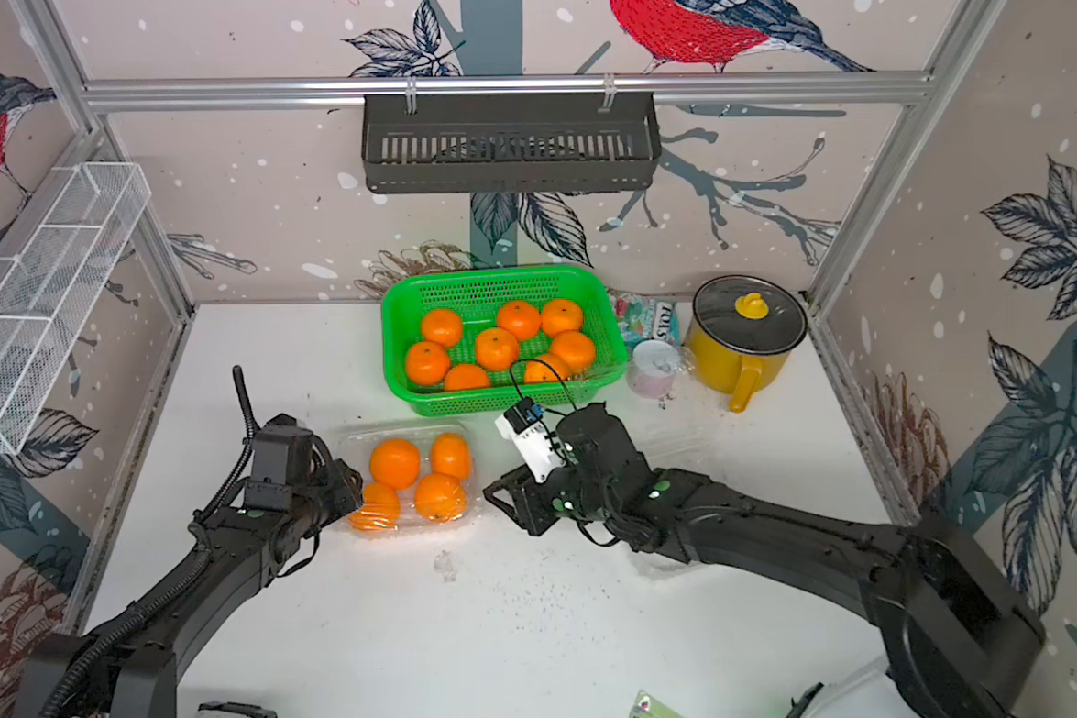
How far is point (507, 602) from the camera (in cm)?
87.9
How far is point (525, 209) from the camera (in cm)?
113.8
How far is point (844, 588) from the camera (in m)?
0.488
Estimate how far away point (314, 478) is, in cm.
81.5
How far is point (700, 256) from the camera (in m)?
1.209
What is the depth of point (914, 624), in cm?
43.7
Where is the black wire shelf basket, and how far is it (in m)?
(420, 143), 1.078 m
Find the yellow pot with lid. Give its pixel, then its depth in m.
(743, 327), 1.026 m
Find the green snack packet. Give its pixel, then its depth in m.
(645, 316), 1.160 m
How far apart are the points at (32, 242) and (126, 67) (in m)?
0.300
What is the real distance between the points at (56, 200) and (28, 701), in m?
0.654
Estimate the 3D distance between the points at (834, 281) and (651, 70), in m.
0.543
